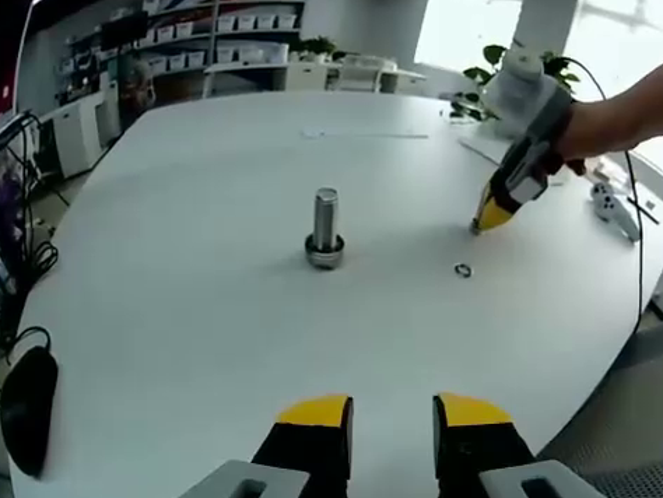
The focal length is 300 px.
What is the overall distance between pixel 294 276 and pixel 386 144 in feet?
1.32

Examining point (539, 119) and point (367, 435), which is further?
point (539, 119)

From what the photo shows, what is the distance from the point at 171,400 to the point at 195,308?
82 millimetres

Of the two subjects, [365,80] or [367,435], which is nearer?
[367,435]

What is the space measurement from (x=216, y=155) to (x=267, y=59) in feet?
9.56

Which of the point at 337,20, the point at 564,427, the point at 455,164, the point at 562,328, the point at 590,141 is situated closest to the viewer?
the point at 564,427

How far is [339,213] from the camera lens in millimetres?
344

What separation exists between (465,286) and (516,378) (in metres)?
0.10

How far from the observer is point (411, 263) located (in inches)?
11.11

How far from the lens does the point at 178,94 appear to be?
13.182 ft

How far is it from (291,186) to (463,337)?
0.28 meters

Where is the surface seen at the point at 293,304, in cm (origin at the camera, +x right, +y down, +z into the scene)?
(-3.2, 4.4, 23.6)

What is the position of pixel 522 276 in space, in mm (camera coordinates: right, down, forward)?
(208, 28, 276)

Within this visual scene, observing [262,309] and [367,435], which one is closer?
[367,435]

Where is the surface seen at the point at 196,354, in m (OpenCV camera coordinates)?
(-0.103, 0.074, 0.193)

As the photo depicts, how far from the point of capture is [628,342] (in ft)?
0.65

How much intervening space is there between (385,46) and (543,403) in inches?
203.53

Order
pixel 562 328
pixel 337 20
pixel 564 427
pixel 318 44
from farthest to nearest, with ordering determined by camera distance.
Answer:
1. pixel 337 20
2. pixel 318 44
3. pixel 562 328
4. pixel 564 427

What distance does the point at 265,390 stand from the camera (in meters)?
0.18

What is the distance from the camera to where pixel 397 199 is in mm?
383

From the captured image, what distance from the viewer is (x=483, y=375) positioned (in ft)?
0.61

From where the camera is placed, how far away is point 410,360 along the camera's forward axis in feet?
0.65

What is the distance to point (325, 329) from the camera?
0.22 m
